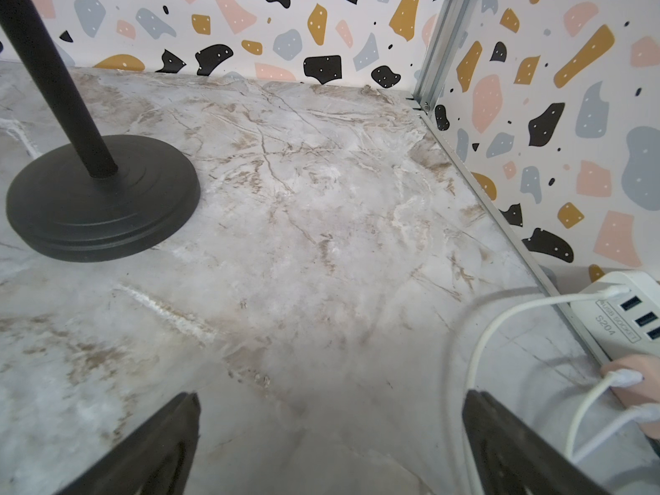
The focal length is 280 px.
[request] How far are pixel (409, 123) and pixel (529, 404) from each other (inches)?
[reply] Roughly 12 in in a straight line.
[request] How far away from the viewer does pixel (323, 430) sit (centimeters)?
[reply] Around 14 cm.
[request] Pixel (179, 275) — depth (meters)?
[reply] I'd say 0.18 m.
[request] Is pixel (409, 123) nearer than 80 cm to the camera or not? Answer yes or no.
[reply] Yes
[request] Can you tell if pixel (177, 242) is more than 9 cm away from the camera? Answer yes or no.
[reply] Yes
